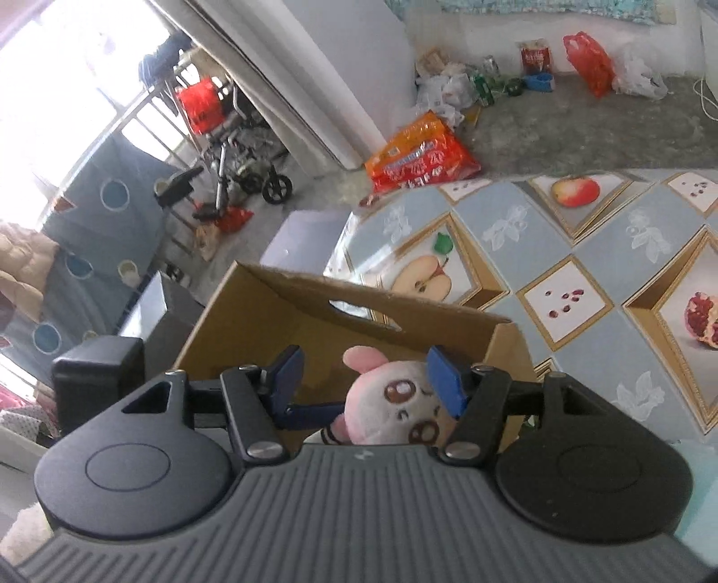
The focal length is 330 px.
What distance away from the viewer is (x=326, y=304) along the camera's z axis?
0.325 m

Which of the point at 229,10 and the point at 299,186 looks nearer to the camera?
the point at 229,10

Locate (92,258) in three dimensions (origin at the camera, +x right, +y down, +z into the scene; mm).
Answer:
(-1734, -87, 1634)

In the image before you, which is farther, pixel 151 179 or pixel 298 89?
pixel 151 179

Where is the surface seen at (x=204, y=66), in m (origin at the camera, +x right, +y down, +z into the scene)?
(-1.134, -1.476, 1.872)

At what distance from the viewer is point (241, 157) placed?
1.537 metres

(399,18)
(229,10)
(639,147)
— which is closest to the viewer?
(639,147)

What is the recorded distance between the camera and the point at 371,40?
1222mm

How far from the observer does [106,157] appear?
1.608 meters

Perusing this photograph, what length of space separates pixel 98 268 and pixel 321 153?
1.611 metres

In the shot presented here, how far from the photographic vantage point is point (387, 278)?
394 millimetres

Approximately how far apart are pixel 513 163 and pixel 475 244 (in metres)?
0.900

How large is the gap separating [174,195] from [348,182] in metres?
1.024

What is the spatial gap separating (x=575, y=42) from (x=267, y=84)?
128.7cm

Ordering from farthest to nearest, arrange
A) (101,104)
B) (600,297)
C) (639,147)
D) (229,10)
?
(101,104), (229,10), (639,147), (600,297)

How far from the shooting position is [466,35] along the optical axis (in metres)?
1.228

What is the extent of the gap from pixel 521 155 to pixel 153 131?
7.495ft

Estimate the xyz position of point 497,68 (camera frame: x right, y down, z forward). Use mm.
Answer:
(631, -961, 1277)

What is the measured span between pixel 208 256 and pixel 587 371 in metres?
2.070

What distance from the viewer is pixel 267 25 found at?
3.333ft

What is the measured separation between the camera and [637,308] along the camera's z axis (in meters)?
0.211

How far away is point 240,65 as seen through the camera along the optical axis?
3.717 feet

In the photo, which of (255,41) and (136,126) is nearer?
(255,41)
